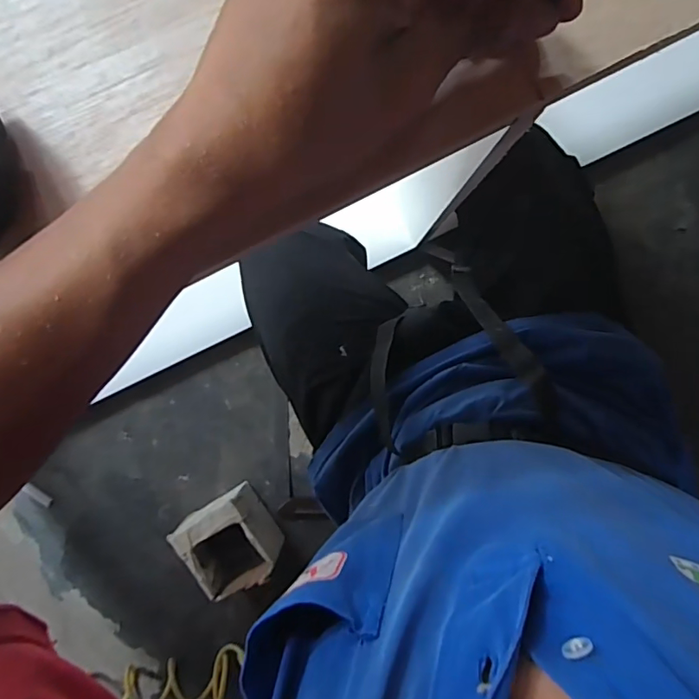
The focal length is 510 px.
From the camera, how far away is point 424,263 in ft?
2.66

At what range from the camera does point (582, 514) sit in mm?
281

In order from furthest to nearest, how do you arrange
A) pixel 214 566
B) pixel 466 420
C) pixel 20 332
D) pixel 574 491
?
pixel 214 566
pixel 466 420
pixel 574 491
pixel 20 332

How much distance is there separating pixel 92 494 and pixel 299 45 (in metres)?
0.92

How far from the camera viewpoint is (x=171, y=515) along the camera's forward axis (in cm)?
86.8

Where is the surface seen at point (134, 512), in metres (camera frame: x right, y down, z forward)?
(-0.379, 0.287, 0.897)

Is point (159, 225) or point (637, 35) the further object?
point (637, 35)

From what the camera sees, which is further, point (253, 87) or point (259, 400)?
point (259, 400)

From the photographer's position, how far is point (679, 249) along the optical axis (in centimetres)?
77.1

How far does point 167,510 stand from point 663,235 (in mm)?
912

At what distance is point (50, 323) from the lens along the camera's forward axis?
171 mm

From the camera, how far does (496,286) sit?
22.36 inches

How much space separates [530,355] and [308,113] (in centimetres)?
36.9

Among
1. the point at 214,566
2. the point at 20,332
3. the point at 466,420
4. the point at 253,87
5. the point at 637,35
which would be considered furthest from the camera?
the point at 214,566

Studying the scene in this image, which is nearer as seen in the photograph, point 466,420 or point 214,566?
point 466,420

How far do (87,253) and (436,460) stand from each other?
311 mm

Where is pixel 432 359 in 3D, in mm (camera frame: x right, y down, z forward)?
(87, 10, 536)

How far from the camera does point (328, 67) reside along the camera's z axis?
146 mm

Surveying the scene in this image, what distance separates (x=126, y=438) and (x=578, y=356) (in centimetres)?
72.3

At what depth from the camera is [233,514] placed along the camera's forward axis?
779mm

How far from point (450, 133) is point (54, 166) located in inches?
6.67

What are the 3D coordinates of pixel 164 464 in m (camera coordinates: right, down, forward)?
(-0.314, 0.195, 0.867)

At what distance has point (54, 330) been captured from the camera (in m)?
0.17
